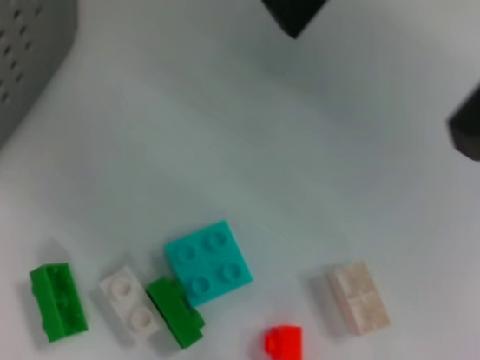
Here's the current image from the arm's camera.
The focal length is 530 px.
Sweeping the teal block at x=207, y=261 farther from the beige block at x=353, y=286: fingers go on which side of the teal block at x=207, y=261, left or right, in the camera view? -> right
If I add a logo on one half, which half makes it overlap the white block at x=124, y=291, left or right? -> left
With a single light equally far from each, which of the small red block at x=284, y=339 or the teal block at x=207, y=261 would shade a tinier patch of the surface behind it? -> the small red block
Suppose someone at the camera is told the white block at x=124, y=291 is leftward of the beige block at x=353, y=286. Were they told the truth? -> yes
